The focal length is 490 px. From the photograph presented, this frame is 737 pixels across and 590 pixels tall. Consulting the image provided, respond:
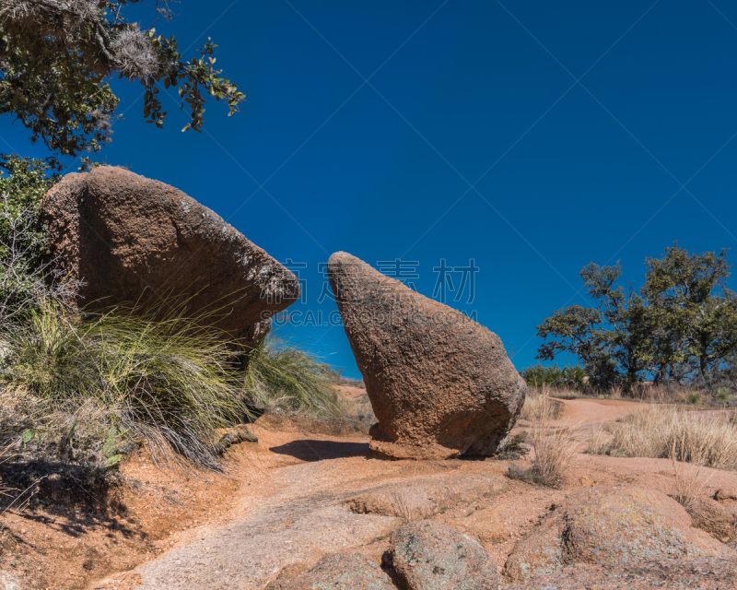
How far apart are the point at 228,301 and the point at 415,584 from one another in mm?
3789

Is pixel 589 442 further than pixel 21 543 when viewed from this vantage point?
Yes

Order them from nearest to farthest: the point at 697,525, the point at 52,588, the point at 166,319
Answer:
1. the point at 52,588
2. the point at 697,525
3. the point at 166,319

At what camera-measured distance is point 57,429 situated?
3223 mm

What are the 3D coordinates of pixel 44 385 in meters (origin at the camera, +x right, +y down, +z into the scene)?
(-2.40, 0.67, 3.61)

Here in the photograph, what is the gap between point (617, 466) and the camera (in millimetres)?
4172

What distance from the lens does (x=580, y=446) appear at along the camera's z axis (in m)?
5.95

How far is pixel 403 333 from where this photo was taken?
178 inches

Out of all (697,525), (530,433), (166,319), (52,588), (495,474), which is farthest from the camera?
(530,433)

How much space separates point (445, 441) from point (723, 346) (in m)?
16.3

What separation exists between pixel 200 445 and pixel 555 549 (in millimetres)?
3028

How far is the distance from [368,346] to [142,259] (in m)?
2.26

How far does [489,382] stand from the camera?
174 inches

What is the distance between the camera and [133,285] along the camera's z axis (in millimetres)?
4734

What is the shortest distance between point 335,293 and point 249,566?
2.85 m

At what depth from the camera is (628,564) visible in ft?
6.98

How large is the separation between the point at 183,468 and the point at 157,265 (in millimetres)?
1881

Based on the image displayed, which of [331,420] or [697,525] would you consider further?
[331,420]

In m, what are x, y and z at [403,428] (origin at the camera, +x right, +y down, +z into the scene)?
(0.33, 1.27, 4.66)

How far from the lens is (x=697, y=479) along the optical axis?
144 inches

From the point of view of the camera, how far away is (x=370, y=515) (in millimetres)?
3115

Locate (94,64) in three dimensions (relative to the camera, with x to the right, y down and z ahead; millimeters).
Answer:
(-2224, -1872, 3955)

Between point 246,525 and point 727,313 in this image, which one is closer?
point 246,525
